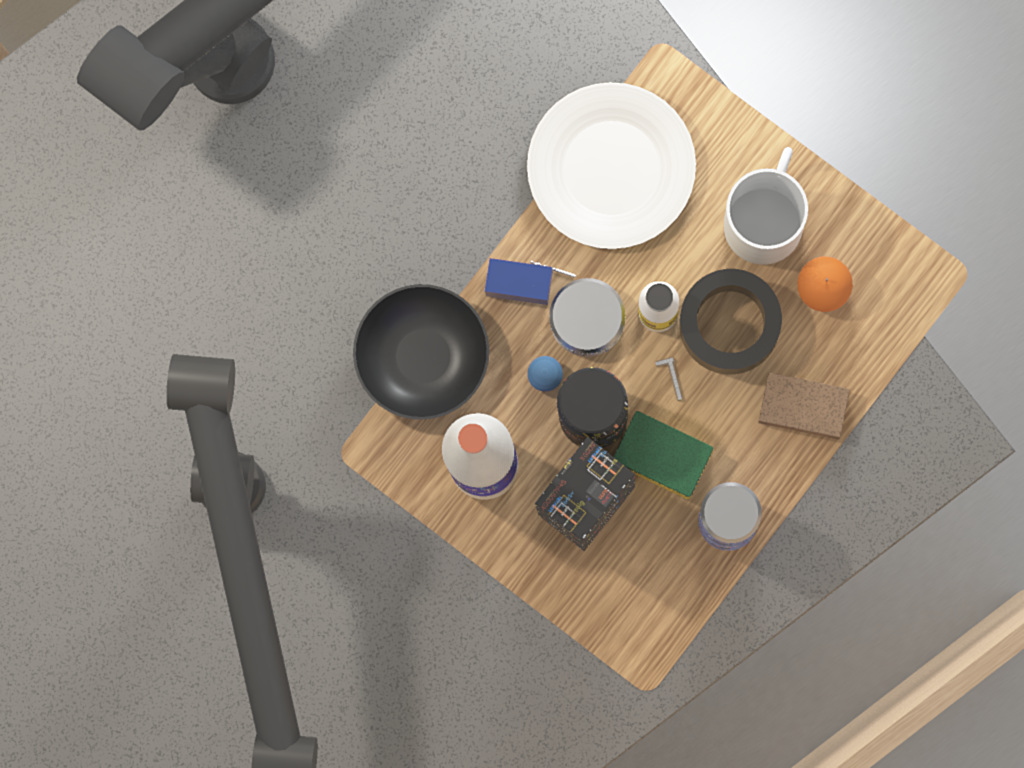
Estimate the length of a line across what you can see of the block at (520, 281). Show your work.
True size ≈ 7.0 cm
Edges: (487, 277), (550, 286)
Apparent size = √((550 - 487)² + (286 - 277)²) = 64 px
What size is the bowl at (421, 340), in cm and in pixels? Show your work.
True size ≈ 15.1 cm
Edges: (421, 284), (421, 419)
Apparent size = 419 - 284 = 135 px
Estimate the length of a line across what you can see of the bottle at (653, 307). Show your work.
True size ≈ 4.3 cm
Edges: (639, 307), (678, 307)
Apparent size = 678 - 639 = 39 px
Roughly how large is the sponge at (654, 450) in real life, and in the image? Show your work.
True size ≈ 9.6 cm
Edges: (623, 436), (701, 473)
Apparent size = √((701 - 623)² + (473 - 436)²) = 86 px
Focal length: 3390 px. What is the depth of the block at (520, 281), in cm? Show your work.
Depth = focal length × true size / apparent size = 3390 × 7.0 / 64 = 370.8 cm
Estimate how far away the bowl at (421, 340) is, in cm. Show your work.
Depth = focal length × true size / apparent size = 3390 × 15.1 / 135 = 379.2 cm
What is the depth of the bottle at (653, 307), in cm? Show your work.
Depth = focal length × true size / apparent size = 3390 × 4.3 / 39 = 373.8 cm
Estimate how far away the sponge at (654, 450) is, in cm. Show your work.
Depth = focal length × true size / apparent size = 3390 × 9.6 / 86 = 378.4 cm
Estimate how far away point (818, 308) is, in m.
3.77
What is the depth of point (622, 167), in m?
3.83
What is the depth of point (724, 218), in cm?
381.0
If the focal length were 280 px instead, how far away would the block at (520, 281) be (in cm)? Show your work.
Depth = focal length × true size / apparent size = 280 × 7.0 / 64 = 30.6 cm
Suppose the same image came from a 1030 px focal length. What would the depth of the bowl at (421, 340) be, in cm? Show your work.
Depth = focal length × true size / apparent size = 1030 × 15.1 / 135 = 115.2 cm
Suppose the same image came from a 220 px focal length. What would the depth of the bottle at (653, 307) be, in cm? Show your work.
Depth = focal length × true size / apparent size = 220 × 4.3 / 39 = 24.3 cm
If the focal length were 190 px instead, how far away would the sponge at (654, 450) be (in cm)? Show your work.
Depth = focal length × true size / apparent size = 190 × 9.6 / 86 = 21.2 cm
